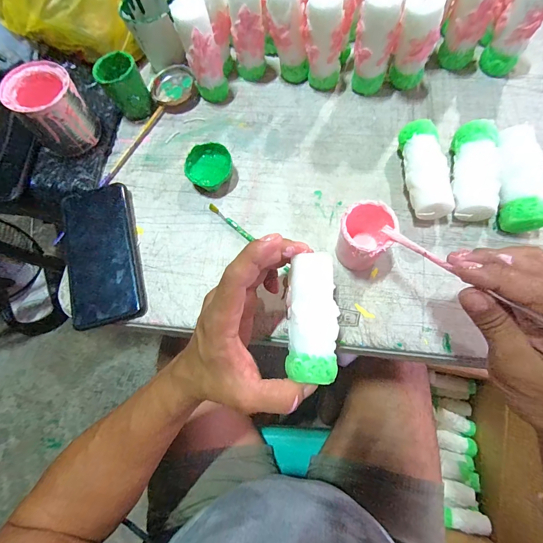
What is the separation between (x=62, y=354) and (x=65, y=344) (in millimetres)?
38

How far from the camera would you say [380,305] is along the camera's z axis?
0.321 m

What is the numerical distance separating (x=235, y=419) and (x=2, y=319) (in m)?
1.058

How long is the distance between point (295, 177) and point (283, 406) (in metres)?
0.257

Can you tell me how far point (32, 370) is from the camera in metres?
1.081

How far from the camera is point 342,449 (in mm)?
500

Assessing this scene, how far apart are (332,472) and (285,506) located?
19.2 cm

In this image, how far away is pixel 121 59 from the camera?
37.6cm

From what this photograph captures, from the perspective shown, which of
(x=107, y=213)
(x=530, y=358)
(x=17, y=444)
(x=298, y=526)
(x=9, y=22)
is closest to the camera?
(x=530, y=358)

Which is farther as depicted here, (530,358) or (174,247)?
(174,247)

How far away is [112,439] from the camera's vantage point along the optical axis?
0.299 metres

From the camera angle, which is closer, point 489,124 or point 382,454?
point 489,124

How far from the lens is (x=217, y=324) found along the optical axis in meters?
0.236

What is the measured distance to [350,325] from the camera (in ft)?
1.042

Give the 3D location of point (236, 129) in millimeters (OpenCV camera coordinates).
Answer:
(-45, -185, 400)

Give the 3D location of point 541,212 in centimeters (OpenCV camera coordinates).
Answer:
(26.2, -5.7, 29.9)

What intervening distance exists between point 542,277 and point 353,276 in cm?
15.8

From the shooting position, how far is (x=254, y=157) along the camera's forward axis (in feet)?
1.261

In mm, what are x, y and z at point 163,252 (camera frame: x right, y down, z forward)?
(-123, -22, 354)

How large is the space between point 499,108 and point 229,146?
342 mm

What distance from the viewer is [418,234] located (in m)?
0.339

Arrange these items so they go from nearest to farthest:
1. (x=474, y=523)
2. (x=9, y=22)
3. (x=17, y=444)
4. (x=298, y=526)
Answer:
(x=298, y=526) < (x=9, y=22) < (x=474, y=523) < (x=17, y=444)

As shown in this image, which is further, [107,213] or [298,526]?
[107,213]
